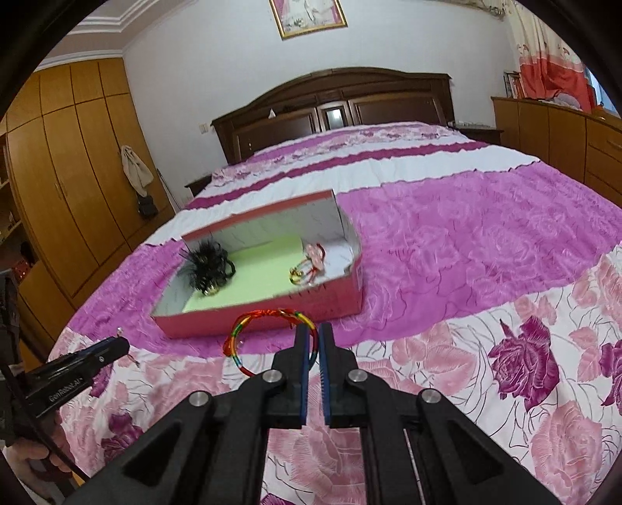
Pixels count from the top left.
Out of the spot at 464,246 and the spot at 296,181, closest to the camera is the spot at 464,246.
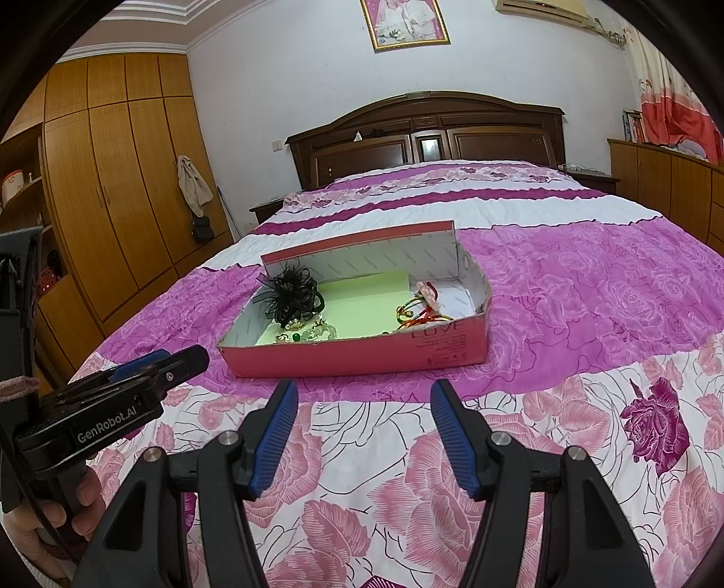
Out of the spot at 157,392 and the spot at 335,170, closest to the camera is the spot at 157,392.
